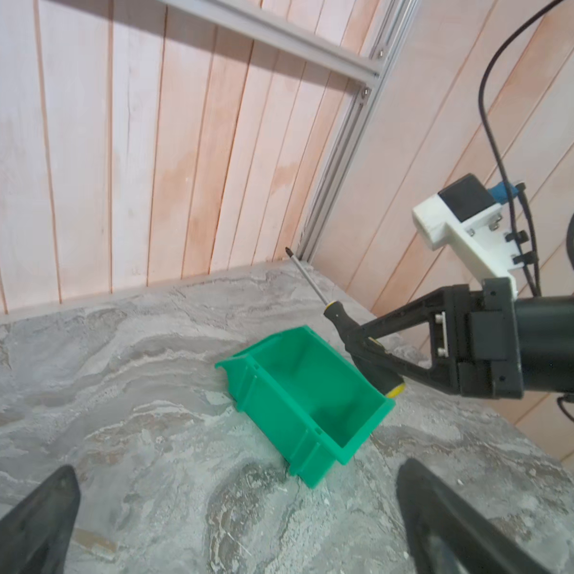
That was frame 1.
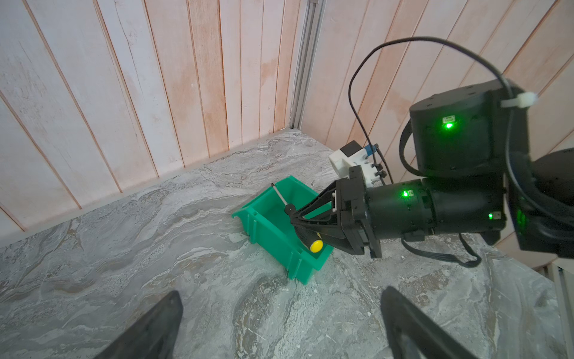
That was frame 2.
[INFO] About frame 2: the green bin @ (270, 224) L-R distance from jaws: Left by 0.02 meters.
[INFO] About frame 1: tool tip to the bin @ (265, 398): 0.27 meters.
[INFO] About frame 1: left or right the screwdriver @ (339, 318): Right.
